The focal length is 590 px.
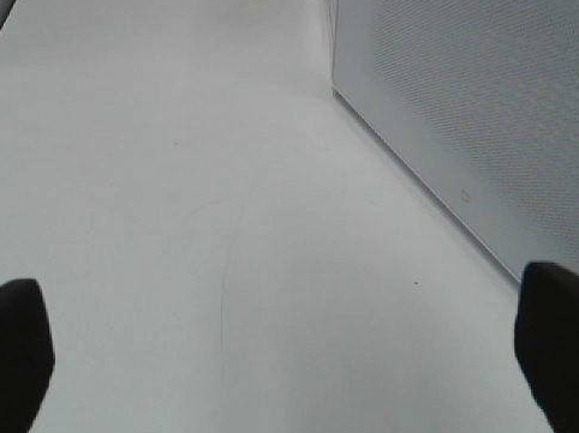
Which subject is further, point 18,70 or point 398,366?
point 18,70

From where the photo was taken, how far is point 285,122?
0.524 meters

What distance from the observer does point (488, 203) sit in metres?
0.404

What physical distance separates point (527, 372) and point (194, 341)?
0.969 feet

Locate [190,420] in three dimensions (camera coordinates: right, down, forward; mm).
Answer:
(-59, 121, 359)

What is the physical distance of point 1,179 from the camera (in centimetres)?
48.4

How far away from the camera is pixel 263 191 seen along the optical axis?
472 mm

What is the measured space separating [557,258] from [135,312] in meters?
0.272

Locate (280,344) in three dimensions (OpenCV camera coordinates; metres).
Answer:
(-0.006, 0.083, 0.389)

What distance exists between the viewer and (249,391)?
36.9cm

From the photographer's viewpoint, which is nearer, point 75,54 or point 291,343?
point 291,343

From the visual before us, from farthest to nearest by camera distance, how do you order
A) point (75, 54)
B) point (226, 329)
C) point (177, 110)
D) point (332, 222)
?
point (75, 54), point (177, 110), point (332, 222), point (226, 329)

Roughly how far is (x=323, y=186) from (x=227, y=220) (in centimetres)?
8.2

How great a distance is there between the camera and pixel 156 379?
0.375 m

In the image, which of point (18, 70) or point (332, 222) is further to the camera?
point (18, 70)

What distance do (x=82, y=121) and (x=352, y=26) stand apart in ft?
0.826

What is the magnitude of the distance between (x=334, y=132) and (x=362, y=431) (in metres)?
0.255

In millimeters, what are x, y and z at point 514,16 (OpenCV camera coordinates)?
(121, -108, 318)

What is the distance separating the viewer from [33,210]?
46.3cm

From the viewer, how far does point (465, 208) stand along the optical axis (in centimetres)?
43.3

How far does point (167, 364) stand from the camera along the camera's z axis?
1.251ft

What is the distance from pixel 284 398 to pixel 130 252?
0.516 feet

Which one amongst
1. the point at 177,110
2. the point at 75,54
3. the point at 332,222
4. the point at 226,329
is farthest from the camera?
the point at 75,54
